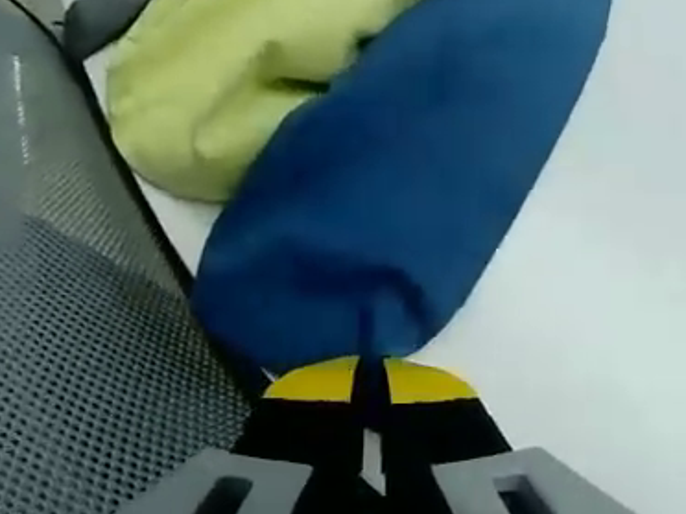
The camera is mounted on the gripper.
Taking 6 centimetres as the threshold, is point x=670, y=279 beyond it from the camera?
yep
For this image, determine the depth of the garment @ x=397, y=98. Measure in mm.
Depth: 129 millimetres.
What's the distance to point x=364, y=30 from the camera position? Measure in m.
Roughly 0.126 metres from the viewpoint.
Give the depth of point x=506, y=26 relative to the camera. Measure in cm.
I'd say 13.3 centimetres.
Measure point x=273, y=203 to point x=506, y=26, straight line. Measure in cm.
Best guess: 12.1 centimetres.
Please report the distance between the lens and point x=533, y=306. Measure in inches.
Looks like 5.0 inches.
